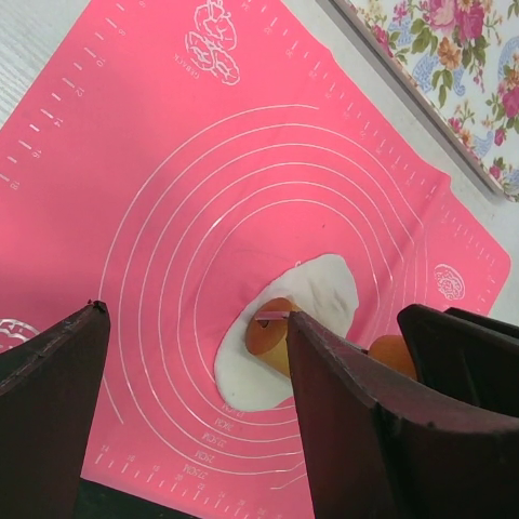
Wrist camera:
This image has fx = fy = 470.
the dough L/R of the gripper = Right.
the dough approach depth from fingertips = 113 millimeters.
